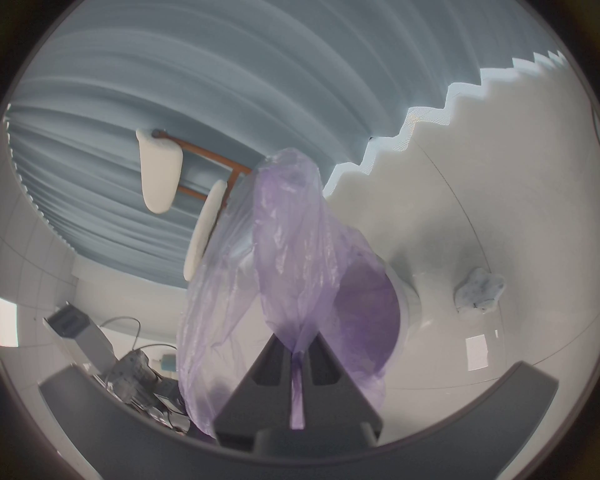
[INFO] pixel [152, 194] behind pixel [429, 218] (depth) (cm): 20.7
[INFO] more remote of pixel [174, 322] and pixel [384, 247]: pixel [174, 322]
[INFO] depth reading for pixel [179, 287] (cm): 245.4
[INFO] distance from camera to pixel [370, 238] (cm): 48.6
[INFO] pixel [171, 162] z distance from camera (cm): 46.6
